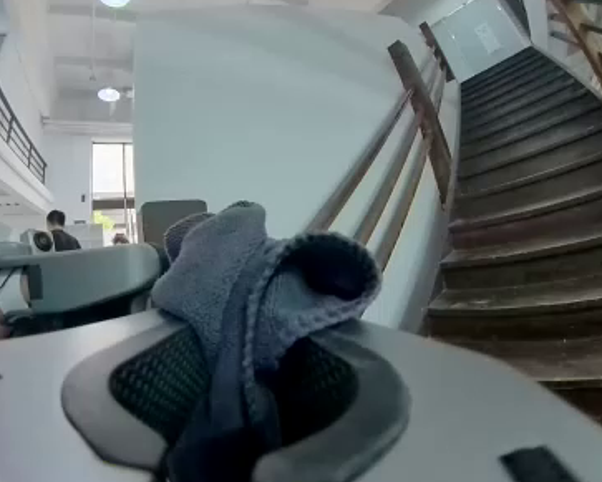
In this image, the depth of the surface at column 194, row 30 is roughly 0.69 metres.
The 3D distance between the surface at column 251, row 108 and the surface at column 48, row 7 comes to 5.51 metres.
The surface at column 330, row 141 appears at a camera distance of 1.10 metres.
The distance between the lens and the surface at column 440, row 178 is 1.85 metres.
The surface at column 48, row 7 has a depth from the camera of 1.73 metres.
The range from the camera to the surface at column 251, row 108 is 0.83 metres.
The surface at column 330, row 141 and the surface at column 440, row 178 sit about 1.21 metres from each other.
Out of the surface at column 73, row 138 and the surface at column 141, row 5, closest to the camera is the surface at column 141, row 5.
